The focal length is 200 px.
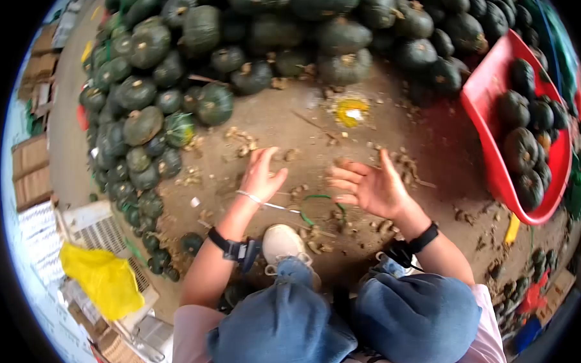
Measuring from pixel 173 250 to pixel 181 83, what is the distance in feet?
1.87

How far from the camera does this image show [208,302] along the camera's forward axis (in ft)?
0.84

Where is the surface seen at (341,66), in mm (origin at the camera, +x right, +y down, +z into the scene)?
(99, -232, 341)

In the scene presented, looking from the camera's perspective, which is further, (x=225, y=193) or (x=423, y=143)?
(x=225, y=193)

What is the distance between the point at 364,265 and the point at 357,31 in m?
0.57

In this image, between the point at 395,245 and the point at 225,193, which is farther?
the point at 225,193

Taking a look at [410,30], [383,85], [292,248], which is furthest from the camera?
[292,248]

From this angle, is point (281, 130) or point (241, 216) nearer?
point (241, 216)

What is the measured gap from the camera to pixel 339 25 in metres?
0.26

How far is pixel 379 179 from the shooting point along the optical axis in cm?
31.9

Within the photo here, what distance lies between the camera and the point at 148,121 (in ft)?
1.16

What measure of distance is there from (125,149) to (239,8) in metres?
0.45

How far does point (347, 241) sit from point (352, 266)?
0.09 meters

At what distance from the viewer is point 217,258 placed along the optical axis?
300 mm

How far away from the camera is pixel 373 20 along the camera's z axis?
0.23 m

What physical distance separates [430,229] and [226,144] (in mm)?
502

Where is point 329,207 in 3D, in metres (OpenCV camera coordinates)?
(0.097, 0.065, 0.483)

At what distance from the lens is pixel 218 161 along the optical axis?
0.51 m

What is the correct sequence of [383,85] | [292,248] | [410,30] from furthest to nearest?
[292,248]
[383,85]
[410,30]

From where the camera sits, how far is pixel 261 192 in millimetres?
366

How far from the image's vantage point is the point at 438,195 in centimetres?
42.1

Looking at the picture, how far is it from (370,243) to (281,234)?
0.24 meters

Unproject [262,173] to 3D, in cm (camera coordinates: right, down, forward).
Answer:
(-5.3, -1.4, 37.5)
